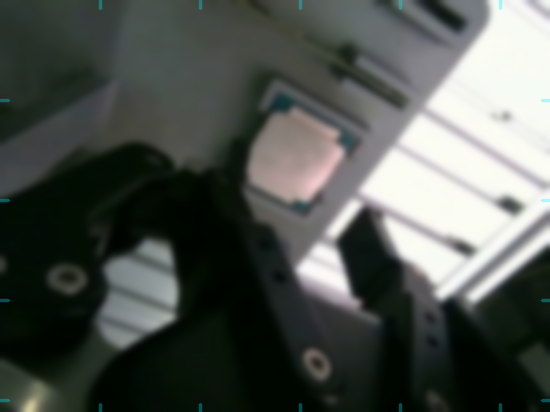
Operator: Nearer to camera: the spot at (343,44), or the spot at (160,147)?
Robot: The spot at (343,44) is in front.
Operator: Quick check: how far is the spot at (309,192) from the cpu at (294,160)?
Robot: roughly 2.1cm
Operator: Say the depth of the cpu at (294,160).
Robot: The camera is 18.6cm from the cpu at (294,160).
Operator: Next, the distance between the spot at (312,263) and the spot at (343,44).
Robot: They're about 14.3cm apart.
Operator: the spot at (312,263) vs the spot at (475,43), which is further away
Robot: The spot at (312,263) is further.
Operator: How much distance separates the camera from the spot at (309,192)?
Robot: The depth is 19.6cm.
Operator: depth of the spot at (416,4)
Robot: Somewhere near 13.8cm.
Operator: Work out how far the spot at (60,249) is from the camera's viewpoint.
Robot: About 6.5cm.
